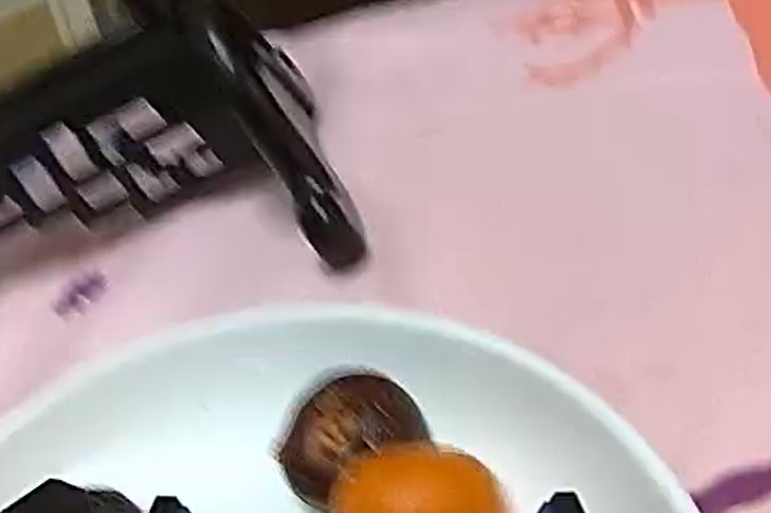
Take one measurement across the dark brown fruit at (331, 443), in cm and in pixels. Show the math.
Actual size: about 3.9 cm
Edges: (286, 477), (404, 389)
Size in the image = sqrt((404 - 286)^2 + (477 - 389)^2) = 147 px
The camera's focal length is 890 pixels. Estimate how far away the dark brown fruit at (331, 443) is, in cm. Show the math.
Depth = focal length * actual size / size in the image = 890 * 3.9 / 147 = 23.6 cm
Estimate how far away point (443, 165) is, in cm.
34.5
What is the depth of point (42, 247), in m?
0.408
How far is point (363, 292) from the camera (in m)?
0.313
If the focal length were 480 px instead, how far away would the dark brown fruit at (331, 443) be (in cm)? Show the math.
Depth = focal length * actual size / size in the image = 480 * 3.9 / 147 = 12.7 cm
